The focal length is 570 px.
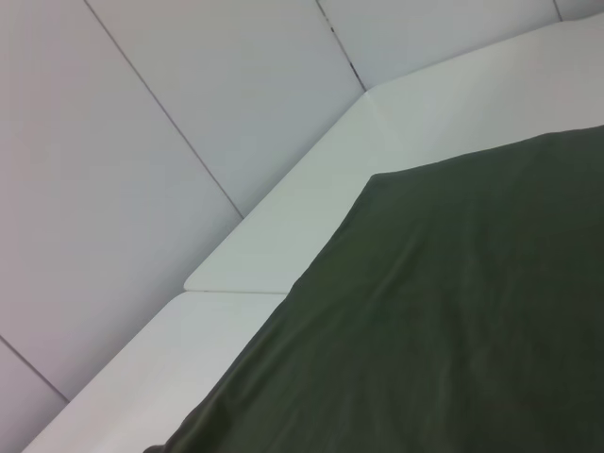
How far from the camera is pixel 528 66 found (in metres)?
0.798

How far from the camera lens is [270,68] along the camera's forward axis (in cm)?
100.5

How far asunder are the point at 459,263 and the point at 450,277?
1.9cm

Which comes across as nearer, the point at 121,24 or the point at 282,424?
the point at 282,424

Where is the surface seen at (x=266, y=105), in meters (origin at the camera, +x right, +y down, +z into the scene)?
(-0.072, -0.218, 1.009)

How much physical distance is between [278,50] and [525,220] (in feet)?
2.068

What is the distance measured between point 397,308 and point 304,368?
101 millimetres

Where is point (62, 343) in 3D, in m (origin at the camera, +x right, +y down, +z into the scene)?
(-0.348, 0.162, 0.820)

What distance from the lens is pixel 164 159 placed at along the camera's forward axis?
0.901 meters

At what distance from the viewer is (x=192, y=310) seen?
77.4 cm

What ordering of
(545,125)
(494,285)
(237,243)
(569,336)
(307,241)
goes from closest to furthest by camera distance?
(569,336), (494,285), (545,125), (307,241), (237,243)

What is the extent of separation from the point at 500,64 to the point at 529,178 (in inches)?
14.11

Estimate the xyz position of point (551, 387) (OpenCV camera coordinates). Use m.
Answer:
(0.152, 0.099, 0.360)

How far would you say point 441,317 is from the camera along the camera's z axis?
18.54 inches

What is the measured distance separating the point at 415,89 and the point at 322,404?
67.0 cm

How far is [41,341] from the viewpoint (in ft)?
2.634

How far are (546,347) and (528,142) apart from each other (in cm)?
30.8

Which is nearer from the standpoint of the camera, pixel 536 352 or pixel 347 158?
pixel 536 352

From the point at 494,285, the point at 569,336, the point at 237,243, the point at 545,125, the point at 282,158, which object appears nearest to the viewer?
the point at 569,336

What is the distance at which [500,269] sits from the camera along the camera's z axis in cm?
47.9

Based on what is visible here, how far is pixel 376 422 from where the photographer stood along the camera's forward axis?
418 millimetres

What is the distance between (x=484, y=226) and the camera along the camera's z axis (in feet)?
1.783

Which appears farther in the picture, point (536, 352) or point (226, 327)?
point (226, 327)
